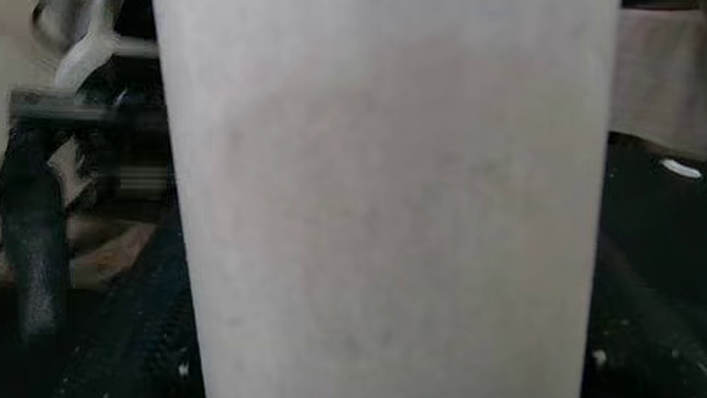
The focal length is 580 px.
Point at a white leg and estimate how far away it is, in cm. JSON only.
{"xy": [391, 130], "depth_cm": 4.9}
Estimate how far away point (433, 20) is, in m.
0.05
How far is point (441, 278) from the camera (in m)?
0.05
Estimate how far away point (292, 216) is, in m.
0.05
